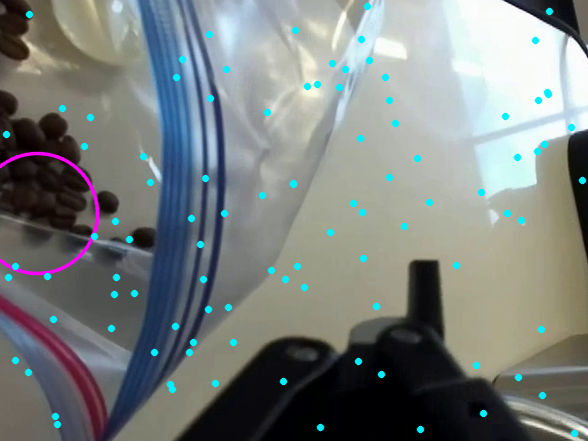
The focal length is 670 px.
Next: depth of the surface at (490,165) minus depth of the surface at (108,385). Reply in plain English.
by 31.2 cm
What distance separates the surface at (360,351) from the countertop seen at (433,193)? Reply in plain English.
About 36.1 cm.
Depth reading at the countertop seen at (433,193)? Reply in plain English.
I'd say 47.5 cm.
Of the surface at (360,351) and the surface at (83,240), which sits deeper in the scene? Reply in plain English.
The more distant is the surface at (83,240).
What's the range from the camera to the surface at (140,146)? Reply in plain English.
Close to 28.3 cm.
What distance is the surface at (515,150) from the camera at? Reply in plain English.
The depth is 61.8 cm.
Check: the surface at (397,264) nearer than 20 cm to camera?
No.
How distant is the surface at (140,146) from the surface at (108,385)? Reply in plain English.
Roughly 9.4 cm.
